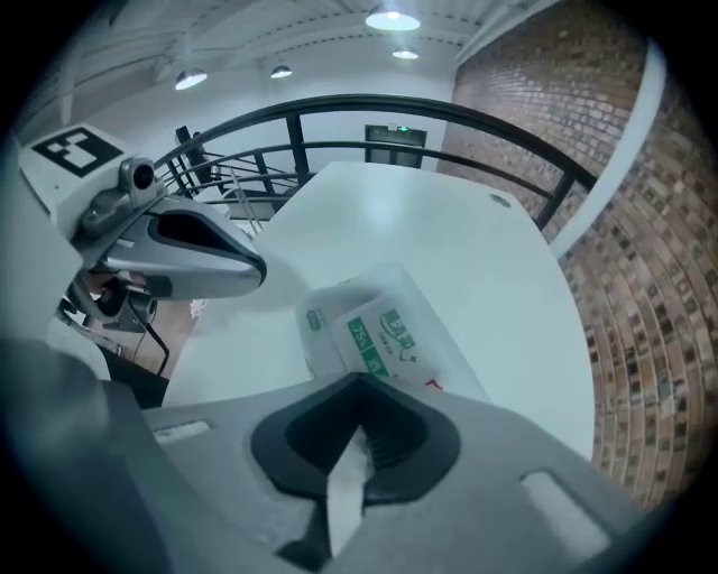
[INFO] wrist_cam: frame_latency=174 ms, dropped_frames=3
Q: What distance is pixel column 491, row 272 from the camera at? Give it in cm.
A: Around 21.8 cm.
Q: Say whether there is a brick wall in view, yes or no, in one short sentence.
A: Yes, there is a brick wall on the right side.
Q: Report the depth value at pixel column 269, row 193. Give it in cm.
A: Around 302.2 cm.
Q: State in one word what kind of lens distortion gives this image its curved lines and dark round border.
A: Fisheye
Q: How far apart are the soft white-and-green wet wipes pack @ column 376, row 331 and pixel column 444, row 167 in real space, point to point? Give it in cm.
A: Around 497.4 cm.
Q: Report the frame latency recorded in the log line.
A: 174 ms
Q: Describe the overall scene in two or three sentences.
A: A wide, fisheye view looks past a grey gripper with a dark tip toward a white table holding a soft white package with green print. Another gripper with a black-and-white square marker is on the left. Behind the table are a dark curved railing, a brick wall on the right and a white wall with hanging lamps.
